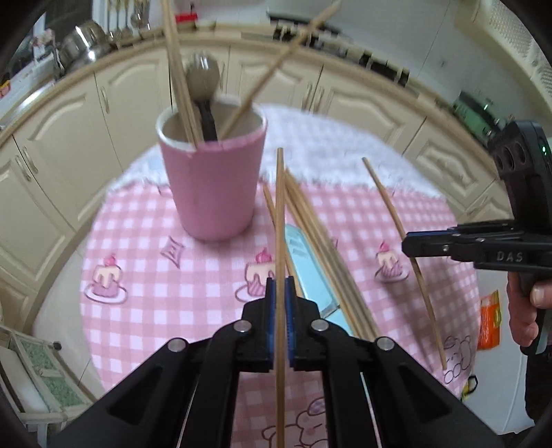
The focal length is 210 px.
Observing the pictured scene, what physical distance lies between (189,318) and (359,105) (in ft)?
2.61

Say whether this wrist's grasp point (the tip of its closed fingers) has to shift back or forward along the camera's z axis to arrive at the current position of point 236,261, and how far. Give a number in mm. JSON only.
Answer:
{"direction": "forward", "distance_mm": 62}

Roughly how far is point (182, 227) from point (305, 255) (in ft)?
0.41

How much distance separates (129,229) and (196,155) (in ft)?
0.45

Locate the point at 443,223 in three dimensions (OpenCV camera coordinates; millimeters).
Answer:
(284, -12, 285)

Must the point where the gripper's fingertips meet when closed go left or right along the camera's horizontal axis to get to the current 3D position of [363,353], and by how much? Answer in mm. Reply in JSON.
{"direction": "right", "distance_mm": 31}

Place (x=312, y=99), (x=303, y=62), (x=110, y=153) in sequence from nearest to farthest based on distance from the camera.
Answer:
(x=303, y=62), (x=312, y=99), (x=110, y=153)

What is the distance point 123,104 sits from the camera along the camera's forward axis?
0.67 meters

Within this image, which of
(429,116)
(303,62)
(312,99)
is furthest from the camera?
(312,99)

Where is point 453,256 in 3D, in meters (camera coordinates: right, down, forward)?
(0.131, 0.020, 0.118)

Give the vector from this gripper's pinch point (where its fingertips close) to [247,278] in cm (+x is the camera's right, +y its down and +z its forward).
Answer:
(-2.7, 0.8, 5.5)

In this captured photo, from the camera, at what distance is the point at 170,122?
13.3 centimetres

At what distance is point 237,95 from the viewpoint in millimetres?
804

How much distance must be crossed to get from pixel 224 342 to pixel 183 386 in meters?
0.02

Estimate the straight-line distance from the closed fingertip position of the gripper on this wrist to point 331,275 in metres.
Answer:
0.08

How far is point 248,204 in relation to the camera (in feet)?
0.61

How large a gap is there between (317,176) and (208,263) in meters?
0.17

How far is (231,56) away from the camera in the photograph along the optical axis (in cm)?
65.3

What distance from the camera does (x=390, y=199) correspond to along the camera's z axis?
28.2 cm

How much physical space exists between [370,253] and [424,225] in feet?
0.43

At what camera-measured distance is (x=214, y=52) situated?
0.66 m

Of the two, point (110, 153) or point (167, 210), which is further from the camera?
point (110, 153)

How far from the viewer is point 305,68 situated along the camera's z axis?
0.60m

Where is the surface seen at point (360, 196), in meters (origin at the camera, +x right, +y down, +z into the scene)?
(0.112, -0.046, 0.270)

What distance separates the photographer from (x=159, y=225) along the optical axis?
0.20m

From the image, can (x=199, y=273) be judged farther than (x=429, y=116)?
No

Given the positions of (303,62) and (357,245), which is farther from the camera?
(303,62)
